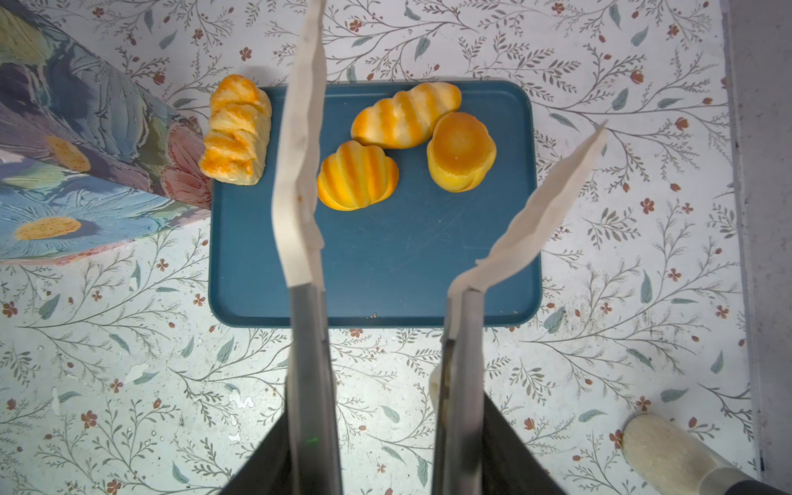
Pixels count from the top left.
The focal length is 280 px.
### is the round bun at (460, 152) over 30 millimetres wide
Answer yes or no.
yes

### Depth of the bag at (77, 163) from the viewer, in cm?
19.6 centimetres

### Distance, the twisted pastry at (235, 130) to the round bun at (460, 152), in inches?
9.6 inches

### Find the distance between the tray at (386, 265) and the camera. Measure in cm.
32.2 centimetres

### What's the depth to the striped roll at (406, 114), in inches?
11.8 inches

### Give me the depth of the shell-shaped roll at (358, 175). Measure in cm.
28.4 centimetres

